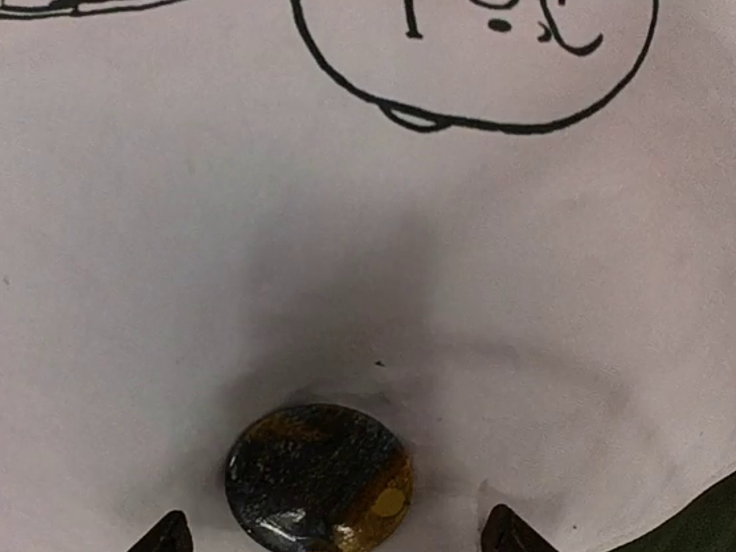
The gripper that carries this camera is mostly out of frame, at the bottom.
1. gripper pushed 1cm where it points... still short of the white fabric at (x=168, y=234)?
yes
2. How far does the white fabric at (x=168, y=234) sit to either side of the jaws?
3.7cm left or so.
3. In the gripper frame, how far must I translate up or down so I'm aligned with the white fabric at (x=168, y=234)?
Go 6.1cm up.
